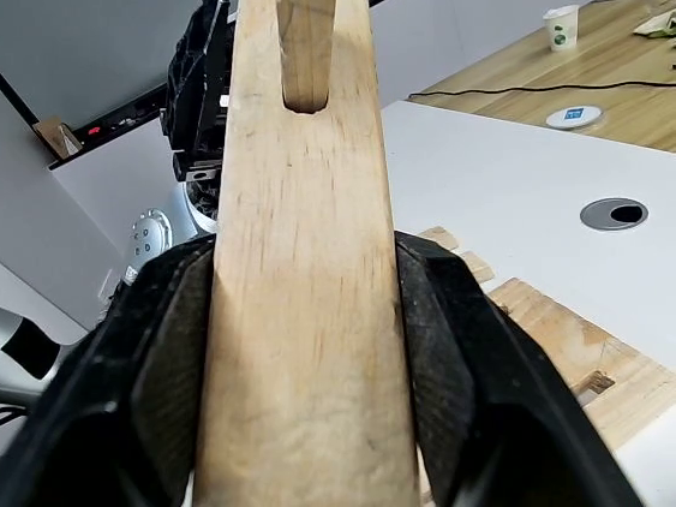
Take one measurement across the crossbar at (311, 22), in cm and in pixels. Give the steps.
True size ≈ 1.2 cm
Edges: (277, 22), (333, 22)
Apparent size = 333 - 277 = 56 px
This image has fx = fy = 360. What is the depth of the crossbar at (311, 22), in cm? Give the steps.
Distance from the camera = focal length * true size / apparent size = 360 * 1.2 / 56 = 7.7 cm
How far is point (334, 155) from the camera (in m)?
0.091
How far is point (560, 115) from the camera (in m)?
0.643
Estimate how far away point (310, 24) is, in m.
0.079
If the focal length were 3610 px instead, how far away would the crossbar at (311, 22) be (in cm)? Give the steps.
Distance from the camera = focal length * true size / apparent size = 3610 * 1.2 / 56 = 77.4 cm
